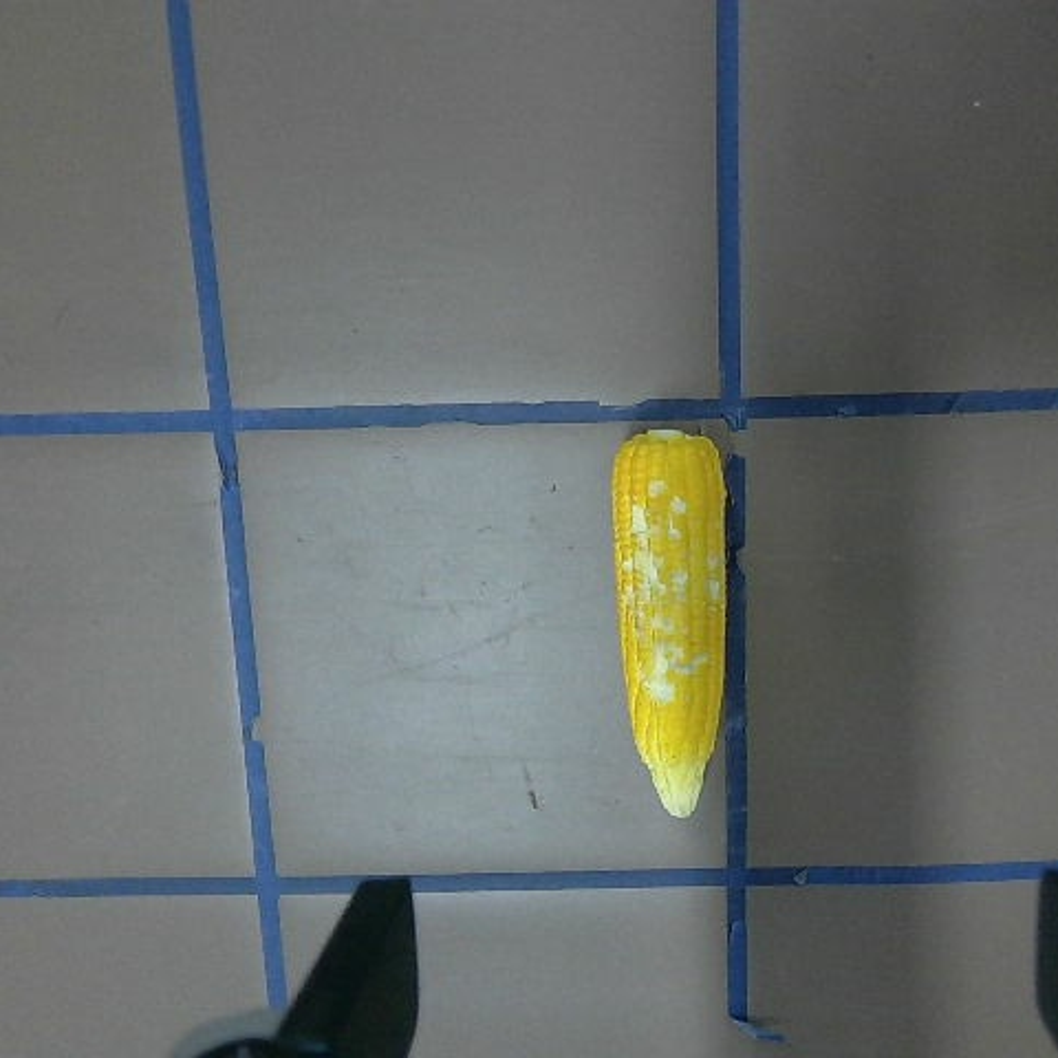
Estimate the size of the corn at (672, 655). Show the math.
Actual size ~ 17.1 cm
Edge pixels: (667, 430), (676, 816)
Apparent size = sqrt((676 - 667)**2 + (816 - 430)**2) = 386 px
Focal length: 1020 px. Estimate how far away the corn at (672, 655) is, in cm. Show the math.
Distance = focal length * actual size / apparent size = 1020 * 17.1 / 386 = 45.2 cm
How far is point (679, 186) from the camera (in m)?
0.45
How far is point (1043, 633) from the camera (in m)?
0.49
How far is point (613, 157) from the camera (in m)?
0.45
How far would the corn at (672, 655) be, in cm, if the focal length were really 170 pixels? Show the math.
Distance = focal length * actual size / apparent size = 170 * 17.1 / 386 = 7.5 cm
